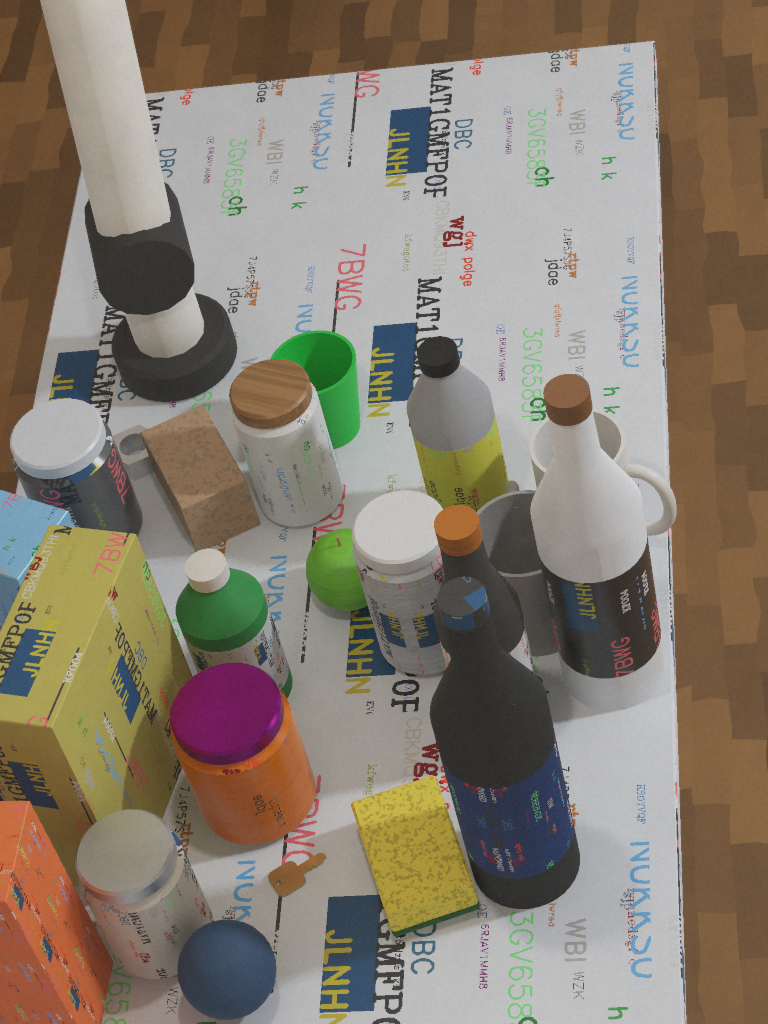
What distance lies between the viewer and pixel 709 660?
2.505 metres

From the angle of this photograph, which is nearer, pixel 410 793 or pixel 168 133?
pixel 410 793

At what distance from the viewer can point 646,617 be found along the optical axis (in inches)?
65.36

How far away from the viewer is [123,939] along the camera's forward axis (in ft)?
5.241

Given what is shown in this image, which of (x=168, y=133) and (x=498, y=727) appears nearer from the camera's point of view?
(x=498, y=727)

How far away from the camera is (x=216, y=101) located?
225.2 centimetres

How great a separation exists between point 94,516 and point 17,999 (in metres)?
0.437

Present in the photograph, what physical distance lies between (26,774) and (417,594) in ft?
1.002

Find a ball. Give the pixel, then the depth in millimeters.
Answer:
[226,969], 1565 millimeters

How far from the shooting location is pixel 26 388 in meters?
2.954

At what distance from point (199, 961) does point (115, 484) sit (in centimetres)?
43.6

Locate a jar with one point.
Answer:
[75,466]

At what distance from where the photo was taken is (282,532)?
6.189 feet

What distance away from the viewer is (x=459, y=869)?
5.302 ft

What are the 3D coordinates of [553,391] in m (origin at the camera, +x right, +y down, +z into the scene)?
(0.109, -0.077, 1.520)

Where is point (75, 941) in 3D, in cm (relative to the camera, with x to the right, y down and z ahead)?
(-20.5, 28.6, 157.9)

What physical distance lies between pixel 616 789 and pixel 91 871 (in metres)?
0.376

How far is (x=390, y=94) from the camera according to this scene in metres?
2.214

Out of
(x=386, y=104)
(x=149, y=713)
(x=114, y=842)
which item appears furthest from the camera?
(x=386, y=104)
